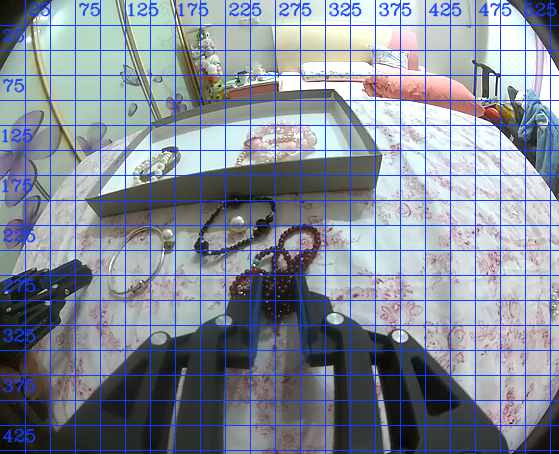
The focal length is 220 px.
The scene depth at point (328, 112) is 28.3 cm.
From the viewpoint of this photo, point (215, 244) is 15.8 cm away.
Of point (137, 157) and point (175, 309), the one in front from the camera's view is point (175, 309).
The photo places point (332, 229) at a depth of 15.2 cm.
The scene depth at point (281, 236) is 15.2 cm.
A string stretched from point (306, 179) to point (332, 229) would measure 4.5 cm.
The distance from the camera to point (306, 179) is 16.5 cm.
